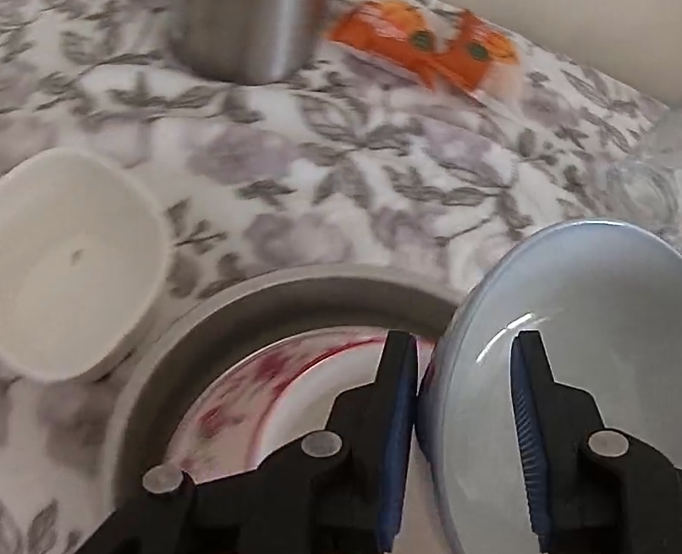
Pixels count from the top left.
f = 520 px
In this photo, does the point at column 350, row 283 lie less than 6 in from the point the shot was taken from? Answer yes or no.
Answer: No.
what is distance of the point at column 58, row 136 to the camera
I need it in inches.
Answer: 11.8 in.
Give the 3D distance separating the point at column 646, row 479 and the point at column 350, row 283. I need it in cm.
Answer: 19.7 cm.
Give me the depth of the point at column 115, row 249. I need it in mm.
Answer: 289 mm.
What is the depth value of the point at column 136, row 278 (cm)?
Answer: 28.7 cm.
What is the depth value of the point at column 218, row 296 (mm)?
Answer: 236 mm.
